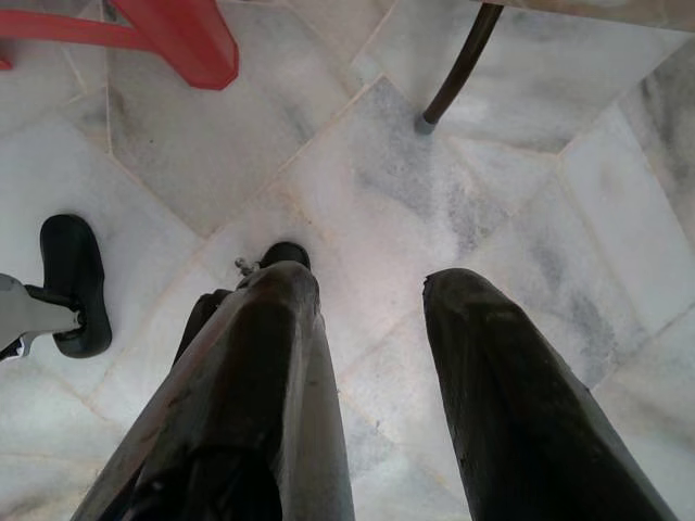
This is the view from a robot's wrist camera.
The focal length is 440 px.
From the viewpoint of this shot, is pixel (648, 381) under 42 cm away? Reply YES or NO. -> NO
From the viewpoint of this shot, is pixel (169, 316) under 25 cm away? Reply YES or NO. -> NO
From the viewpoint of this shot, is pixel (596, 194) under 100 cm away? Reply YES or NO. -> YES
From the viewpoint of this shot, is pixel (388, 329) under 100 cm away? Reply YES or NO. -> YES
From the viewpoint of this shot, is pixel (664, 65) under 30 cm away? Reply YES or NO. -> NO
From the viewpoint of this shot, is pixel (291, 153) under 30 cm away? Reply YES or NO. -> NO
